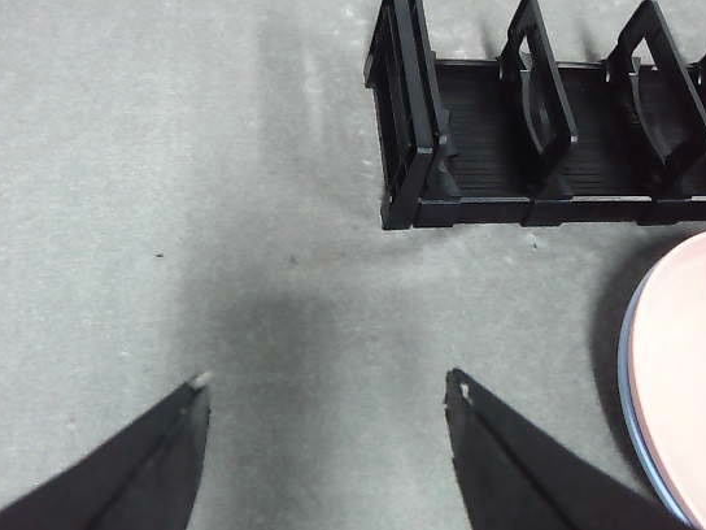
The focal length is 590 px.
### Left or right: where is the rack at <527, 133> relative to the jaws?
It's right for the rack at <527, 133>.

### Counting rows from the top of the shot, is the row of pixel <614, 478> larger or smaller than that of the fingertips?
The row number is larger for pixel <614, 478>.

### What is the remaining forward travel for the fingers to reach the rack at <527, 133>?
25.9 cm more.

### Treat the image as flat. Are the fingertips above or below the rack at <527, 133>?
The fingertips appear below the rack at <527, 133> in the image.

